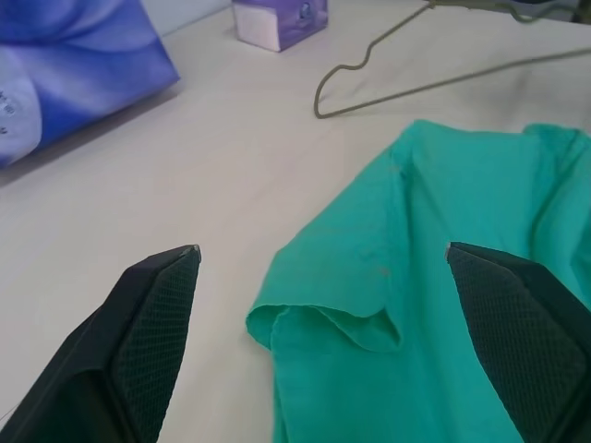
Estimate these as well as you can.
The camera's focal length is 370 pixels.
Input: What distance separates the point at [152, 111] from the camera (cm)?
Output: 42.6 cm.
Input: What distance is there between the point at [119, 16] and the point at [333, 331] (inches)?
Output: 15.3 in.
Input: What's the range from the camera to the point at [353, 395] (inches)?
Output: 6.9 in.
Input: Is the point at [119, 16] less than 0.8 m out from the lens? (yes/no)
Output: Yes.
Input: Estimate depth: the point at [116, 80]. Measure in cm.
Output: 38.0 cm.
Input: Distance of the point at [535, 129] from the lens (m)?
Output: 0.299 m.
